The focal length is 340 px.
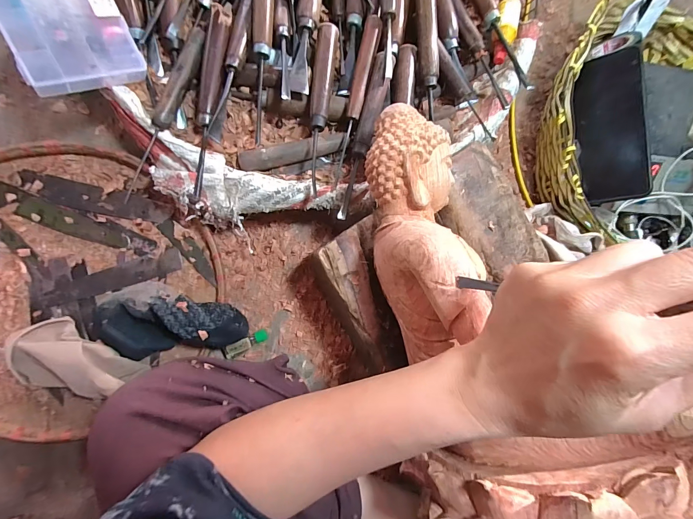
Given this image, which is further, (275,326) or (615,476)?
(275,326)

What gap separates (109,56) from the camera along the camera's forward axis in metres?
0.298

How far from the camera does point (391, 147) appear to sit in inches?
10.14

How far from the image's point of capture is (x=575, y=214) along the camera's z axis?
38.6cm

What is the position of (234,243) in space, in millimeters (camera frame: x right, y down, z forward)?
(-128, -19, 384)

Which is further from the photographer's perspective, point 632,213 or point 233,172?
point 632,213

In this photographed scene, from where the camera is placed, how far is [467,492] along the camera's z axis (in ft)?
0.732

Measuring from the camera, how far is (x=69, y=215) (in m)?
0.355

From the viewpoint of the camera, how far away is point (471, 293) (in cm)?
21.2

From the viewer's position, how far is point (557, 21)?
1.466ft

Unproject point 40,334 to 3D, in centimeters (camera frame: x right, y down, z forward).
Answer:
(-30.3, 7.4, 33.3)

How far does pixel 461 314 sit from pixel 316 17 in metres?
0.308

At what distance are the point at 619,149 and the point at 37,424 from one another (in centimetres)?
67.9

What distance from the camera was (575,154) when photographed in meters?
0.365

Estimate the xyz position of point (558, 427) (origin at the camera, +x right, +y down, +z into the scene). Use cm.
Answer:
(9.3, 7.4, 14.7)

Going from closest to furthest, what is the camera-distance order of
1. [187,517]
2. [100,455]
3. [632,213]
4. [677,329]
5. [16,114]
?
1. [677,329]
2. [187,517]
3. [100,455]
4. [16,114]
5. [632,213]

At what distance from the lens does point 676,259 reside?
130 mm

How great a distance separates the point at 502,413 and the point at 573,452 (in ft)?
0.275

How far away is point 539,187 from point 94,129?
1.725ft

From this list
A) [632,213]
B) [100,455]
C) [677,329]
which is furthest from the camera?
[632,213]

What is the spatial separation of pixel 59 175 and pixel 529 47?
0.515 metres

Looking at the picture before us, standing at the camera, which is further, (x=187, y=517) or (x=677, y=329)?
(x=187, y=517)

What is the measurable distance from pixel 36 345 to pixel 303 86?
13.87 inches
